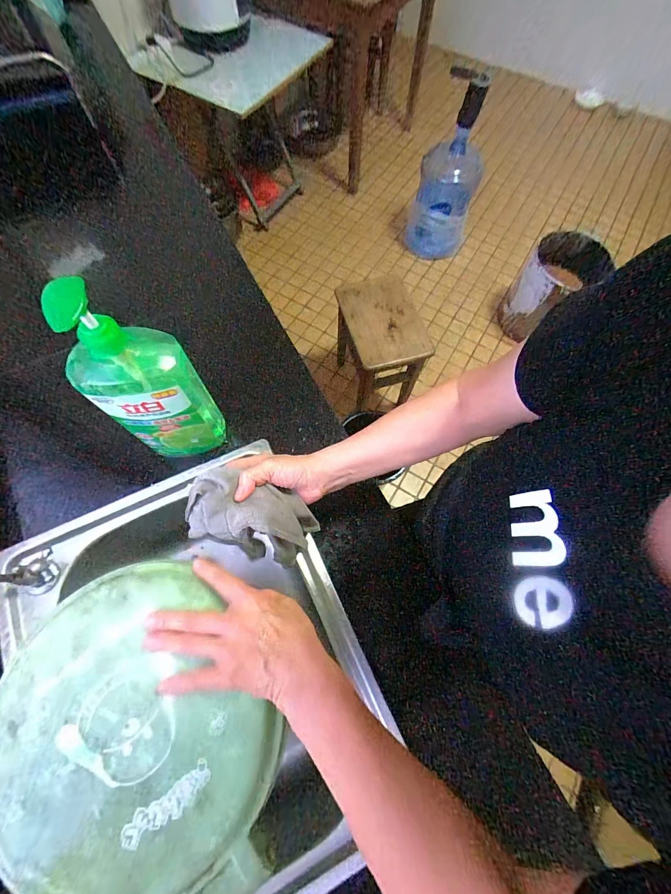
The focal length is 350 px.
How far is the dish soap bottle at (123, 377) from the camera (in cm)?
41.2
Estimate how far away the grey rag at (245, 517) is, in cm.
39.7
